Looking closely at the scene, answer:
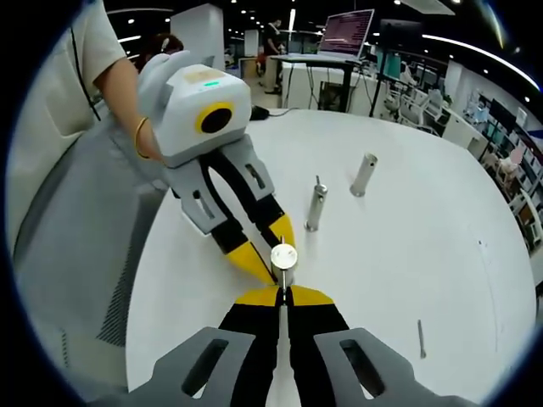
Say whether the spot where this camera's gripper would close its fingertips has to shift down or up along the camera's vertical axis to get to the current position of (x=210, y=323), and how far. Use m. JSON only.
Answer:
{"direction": "down", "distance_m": 0.050}

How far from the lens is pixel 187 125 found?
0.298 ft

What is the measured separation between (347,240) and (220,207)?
0.149 meters

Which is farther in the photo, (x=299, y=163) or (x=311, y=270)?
(x=299, y=163)

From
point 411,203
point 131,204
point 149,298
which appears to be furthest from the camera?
point 411,203

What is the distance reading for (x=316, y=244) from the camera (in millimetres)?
199

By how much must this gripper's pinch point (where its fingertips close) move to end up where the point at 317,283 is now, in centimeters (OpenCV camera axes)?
(3.4, 1.6, 4.3)

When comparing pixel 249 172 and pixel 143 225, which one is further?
pixel 143 225

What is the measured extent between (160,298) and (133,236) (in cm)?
11.3

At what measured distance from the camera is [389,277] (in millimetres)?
168

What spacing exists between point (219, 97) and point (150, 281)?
202mm

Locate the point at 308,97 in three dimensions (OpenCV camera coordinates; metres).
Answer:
(0.299, -1.157, 1.632)

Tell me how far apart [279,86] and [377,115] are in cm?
221.2

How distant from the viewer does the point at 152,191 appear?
0.796 feet

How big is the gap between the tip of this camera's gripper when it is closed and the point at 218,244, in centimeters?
6.1

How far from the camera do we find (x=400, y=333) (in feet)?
0.402

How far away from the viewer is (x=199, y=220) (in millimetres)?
125

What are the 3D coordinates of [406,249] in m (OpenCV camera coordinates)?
(0.167, 0.056, 0.190)

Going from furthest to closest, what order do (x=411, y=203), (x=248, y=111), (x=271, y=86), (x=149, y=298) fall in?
(x=271, y=86)
(x=411, y=203)
(x=149, y=298)
(x=248, y=111)

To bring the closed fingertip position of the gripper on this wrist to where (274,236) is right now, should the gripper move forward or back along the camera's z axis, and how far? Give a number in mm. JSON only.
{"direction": "forward", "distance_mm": 20}

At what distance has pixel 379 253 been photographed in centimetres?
18.9

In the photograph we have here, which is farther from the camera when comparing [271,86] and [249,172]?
[271,86]

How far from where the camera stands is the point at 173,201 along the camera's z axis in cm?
23.7

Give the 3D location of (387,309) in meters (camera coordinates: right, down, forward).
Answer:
(0.115, 0.109, 0.144)

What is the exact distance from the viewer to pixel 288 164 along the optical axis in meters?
0.294

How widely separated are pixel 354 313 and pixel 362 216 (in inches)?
5.05

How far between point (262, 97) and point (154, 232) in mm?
3472
